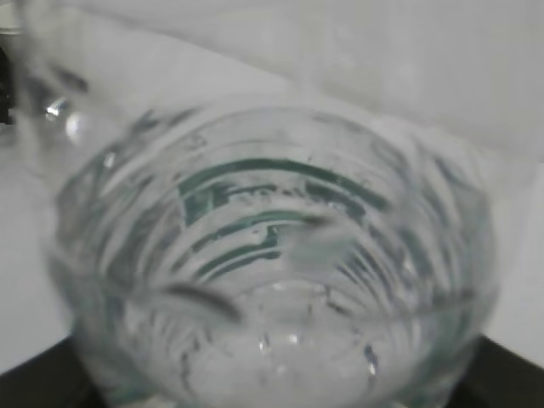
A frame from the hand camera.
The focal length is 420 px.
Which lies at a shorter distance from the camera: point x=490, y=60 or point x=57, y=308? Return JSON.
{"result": "point x=57, y=308"}
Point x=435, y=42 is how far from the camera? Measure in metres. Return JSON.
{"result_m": 0.417}
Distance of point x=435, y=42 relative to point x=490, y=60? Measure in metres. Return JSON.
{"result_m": 0.055}
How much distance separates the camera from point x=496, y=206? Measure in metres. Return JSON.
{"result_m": 0.362}
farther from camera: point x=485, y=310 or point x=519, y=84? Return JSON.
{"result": "point x=519, y=84"}
